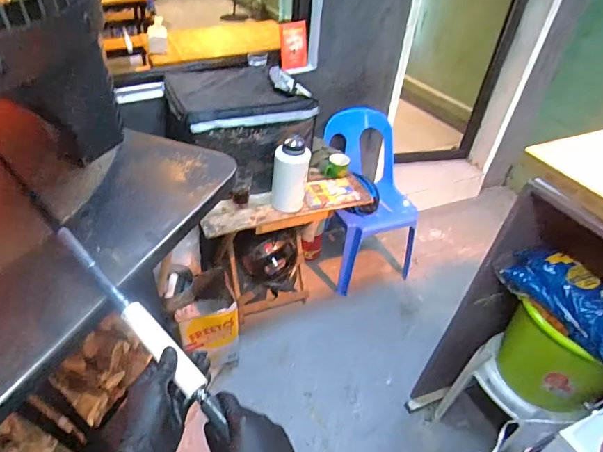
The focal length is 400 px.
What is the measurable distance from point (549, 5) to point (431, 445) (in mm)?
2188

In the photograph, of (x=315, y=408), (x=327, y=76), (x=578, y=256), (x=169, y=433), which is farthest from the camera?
(x=327, y=76)

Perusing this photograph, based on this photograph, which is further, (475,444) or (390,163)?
(390,163)

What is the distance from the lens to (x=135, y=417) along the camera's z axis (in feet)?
1.421

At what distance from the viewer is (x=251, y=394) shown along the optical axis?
1.617 m

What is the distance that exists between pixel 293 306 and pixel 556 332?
3.681 feet

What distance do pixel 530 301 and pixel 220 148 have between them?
1035mm

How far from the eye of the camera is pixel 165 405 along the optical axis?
44.6cm

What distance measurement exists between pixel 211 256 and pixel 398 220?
912mm

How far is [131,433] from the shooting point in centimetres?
41.8

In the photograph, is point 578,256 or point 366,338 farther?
point 366,338

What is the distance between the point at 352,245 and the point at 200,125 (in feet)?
3.184

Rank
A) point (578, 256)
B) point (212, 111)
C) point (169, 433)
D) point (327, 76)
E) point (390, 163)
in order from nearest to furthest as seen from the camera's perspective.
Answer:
point (169, 433) → point (578, 256) → point (212, 111) → point (327, 76) → point (390, 163)

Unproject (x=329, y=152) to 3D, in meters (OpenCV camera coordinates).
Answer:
(0.105, -0.305, 1.725)

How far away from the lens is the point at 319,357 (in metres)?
1.840

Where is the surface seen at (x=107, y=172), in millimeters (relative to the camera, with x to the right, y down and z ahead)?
(-400, -111, 783)

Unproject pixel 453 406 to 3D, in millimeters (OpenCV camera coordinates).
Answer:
(585, 712, 1657)

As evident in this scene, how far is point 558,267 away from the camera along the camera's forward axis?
1103 mm

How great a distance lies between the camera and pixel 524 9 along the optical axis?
91.52 inches

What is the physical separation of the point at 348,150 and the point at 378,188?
0.899 ft

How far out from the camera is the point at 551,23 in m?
2.278

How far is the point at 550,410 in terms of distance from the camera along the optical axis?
3.979 ft

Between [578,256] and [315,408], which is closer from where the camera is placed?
[578,256]
